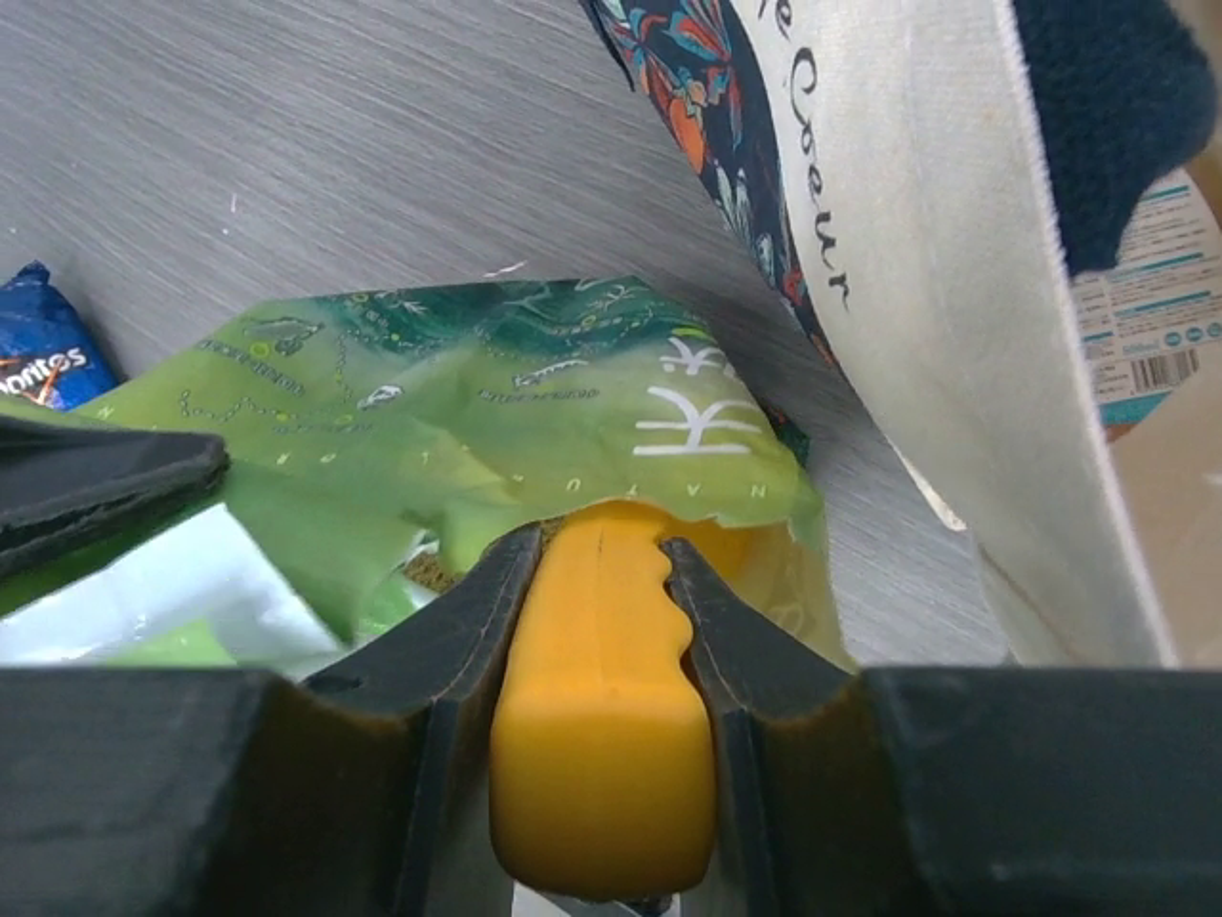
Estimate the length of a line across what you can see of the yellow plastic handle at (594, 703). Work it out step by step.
True span ≈ 2.1 cm
Endpoints: (497, 706), (701, 700)
Apparent span = sqrt((701 - 497)^2 + (706 - 700)^2) = 204 px
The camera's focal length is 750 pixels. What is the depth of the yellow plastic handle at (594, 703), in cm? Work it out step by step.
Distance = focal length * true span / apparent span = 750 * 2.1 / 204 = 7.7 cm
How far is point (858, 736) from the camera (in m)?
0.04
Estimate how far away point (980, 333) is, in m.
0.09
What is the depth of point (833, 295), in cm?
15.4
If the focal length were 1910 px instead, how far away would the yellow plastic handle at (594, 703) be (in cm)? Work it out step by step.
Distance = focal length * true span / apparent span = 1910 * 2.1 / 204 = 19.7 cm
